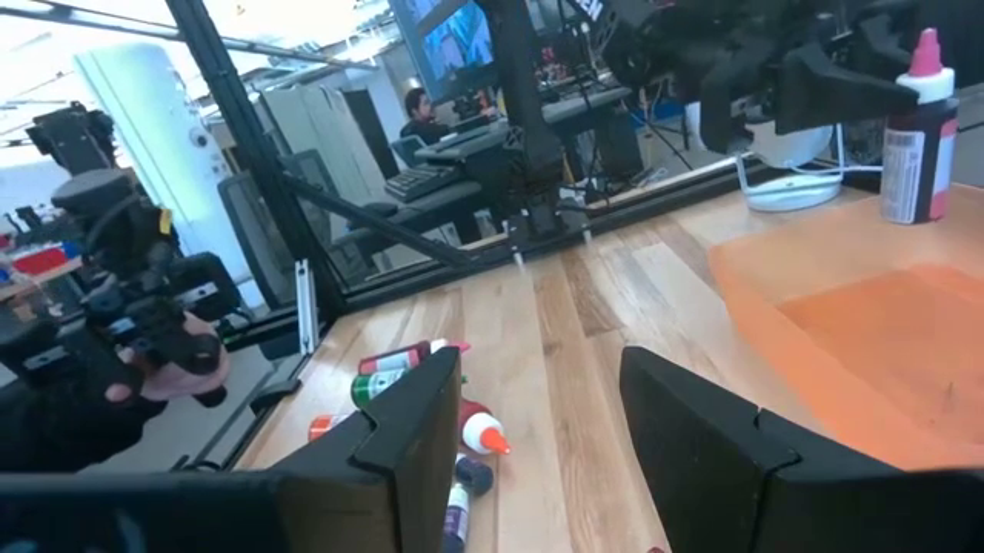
**Question:** If the gripper slid straight sideways into the pink-tipped bottle @ 920,131, which side of the pink-tipped bottle @ 920,131, as the camera sees it, would take the hit, left or right?
**Answer:** left

**Question:** To carry something from the pink nozzle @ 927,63 over to the red bottle @ 480,427, which direction in the camera image does the arm travel, left or right?
**Answer:** left

**Question:** Is the pink nozzle closer to the right or left edge of the photo?
**Answer:** right

**Question:** If the red bottle @ 480,427 should be pushed toward the pink-tipped bottle @ 920,131, do the fingers go on its right or left side in the camera image?
**Answer:** left

